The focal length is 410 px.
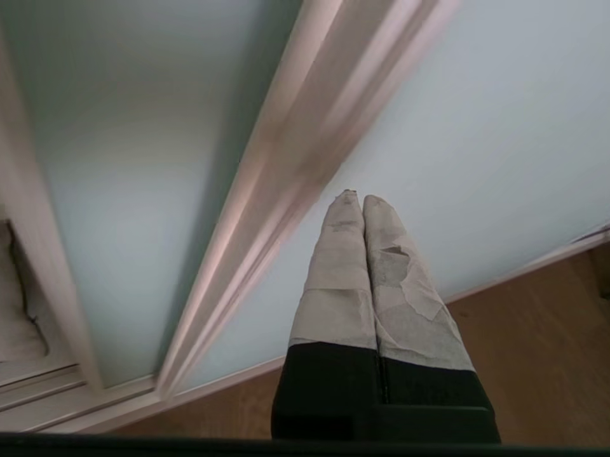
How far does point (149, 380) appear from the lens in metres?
0.652

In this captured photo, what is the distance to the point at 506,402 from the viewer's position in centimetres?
96.6

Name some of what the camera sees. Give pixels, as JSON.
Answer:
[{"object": "silver-white frame strip", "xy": [288, 178]}]

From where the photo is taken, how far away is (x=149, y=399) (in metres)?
0.653

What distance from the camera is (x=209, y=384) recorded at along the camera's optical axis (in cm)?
72.7

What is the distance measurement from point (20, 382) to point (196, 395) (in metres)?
0.264

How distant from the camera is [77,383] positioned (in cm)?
62.9

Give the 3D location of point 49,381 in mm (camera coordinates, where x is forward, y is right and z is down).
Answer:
(616, -376, 226)

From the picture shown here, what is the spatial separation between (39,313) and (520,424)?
1.022 meters

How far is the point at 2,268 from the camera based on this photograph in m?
0.561

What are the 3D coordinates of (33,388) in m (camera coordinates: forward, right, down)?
(0.605, -0.392, 0.232)

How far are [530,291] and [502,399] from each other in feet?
1.137

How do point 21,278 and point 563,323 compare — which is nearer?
point 21,278

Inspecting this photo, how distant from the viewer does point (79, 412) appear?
61.1cm

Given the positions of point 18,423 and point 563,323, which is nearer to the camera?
point 18,423

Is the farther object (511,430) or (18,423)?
(511,430)

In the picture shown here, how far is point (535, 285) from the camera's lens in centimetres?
117.2

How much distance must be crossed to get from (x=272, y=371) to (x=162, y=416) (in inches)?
8.22
